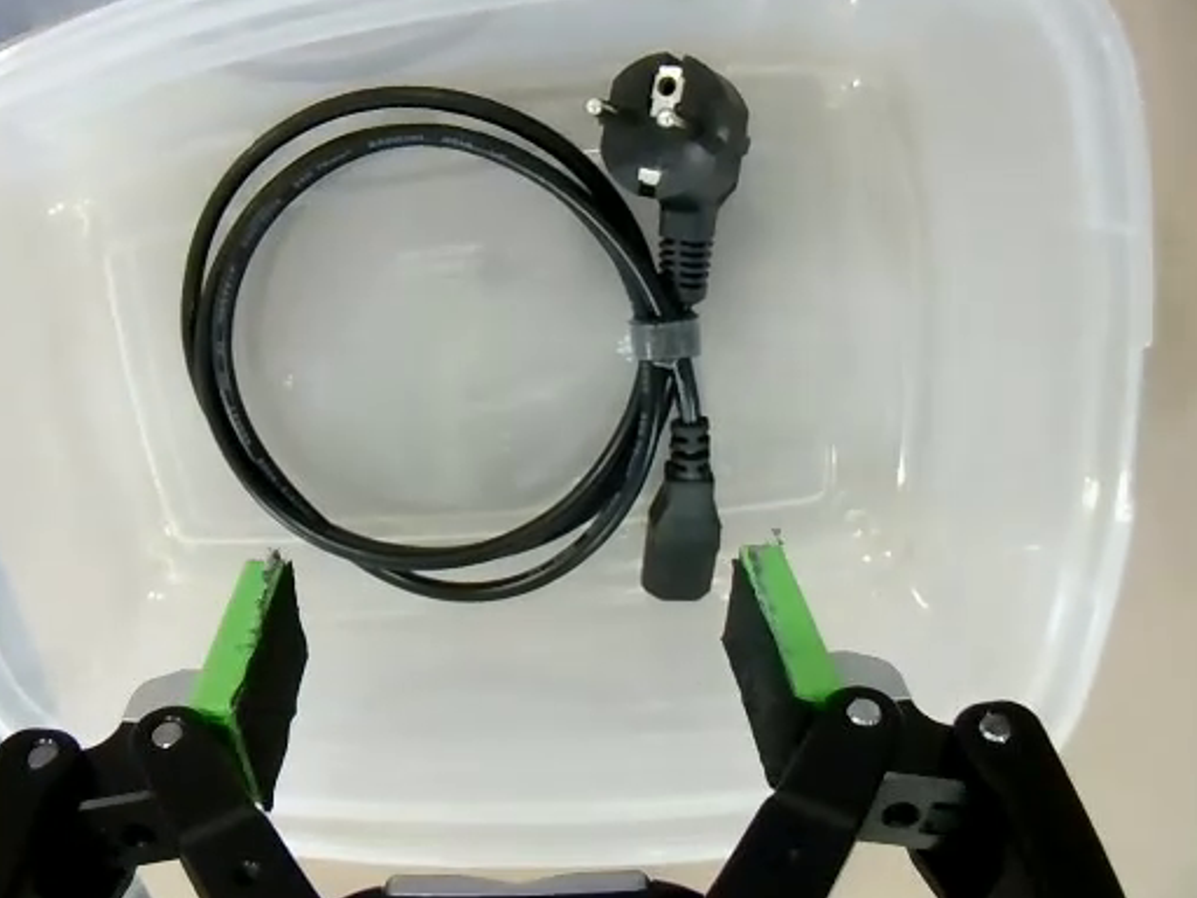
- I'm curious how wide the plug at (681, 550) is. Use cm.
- I'd put it at 2 centimeters.
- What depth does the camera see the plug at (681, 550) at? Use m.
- Estimated at 0.25 meters.
